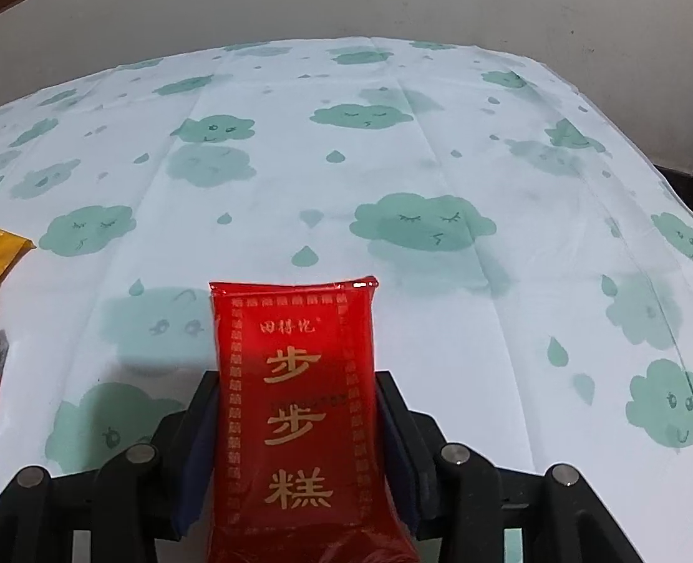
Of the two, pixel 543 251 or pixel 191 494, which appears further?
pixel 543 251

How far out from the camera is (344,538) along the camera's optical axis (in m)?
0.08

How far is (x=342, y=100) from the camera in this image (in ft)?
0.93

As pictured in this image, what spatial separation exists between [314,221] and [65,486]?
6.11 inches

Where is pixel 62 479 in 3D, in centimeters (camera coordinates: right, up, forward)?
(-6.1, -4.5, 5.9)

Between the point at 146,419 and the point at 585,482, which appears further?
the point at 146,419

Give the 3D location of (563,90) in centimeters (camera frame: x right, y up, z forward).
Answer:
(25.5, 21.2, 34.6)

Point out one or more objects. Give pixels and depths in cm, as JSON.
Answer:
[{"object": "red snack pack", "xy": [302, 447], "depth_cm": 9.8}]

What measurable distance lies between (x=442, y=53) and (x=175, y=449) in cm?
46.7

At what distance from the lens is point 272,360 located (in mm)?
116

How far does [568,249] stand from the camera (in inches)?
7.11

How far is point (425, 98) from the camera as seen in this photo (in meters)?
0.29

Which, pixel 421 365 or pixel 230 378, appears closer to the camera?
pixel 230 378

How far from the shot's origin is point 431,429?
0.09 metres

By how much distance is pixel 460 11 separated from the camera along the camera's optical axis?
885 mm

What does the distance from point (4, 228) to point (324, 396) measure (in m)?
0.25

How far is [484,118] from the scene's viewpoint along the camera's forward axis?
0.896 feet

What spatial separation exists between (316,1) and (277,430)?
1113mm
